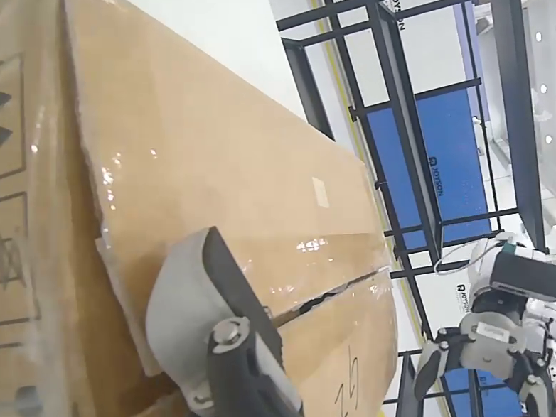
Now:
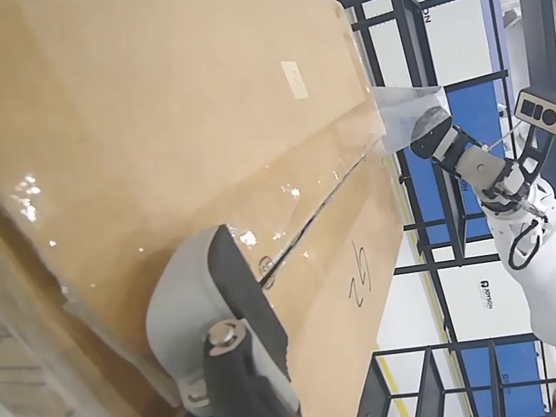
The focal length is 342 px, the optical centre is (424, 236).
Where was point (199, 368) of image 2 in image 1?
on the gripper
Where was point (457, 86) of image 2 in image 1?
[432, 92]
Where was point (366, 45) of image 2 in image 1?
[341, 52]
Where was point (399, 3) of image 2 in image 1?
[374, 13]
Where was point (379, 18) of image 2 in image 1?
[354, 27]
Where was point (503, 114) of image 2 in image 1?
[477, 121]
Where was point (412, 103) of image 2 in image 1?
moved
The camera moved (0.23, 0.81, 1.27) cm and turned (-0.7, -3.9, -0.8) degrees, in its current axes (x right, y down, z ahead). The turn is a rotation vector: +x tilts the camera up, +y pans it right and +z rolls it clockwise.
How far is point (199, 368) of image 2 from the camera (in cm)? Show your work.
Same point in image 1: it moves with the camera, so can't triangulate
Estimated depth ~ 8.2 cm
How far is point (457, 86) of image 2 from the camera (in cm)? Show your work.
Same point in image 1: (432, 92)
Lens distortion: small
Corrected for the turn = (432, 92) rotated by (0.7, 3.9, 0.8) degrees = (458, 87)
Disparity in x = 458 - 457 = 1 px, too small to triangulate
Estimated depth ~ 276.7 cm
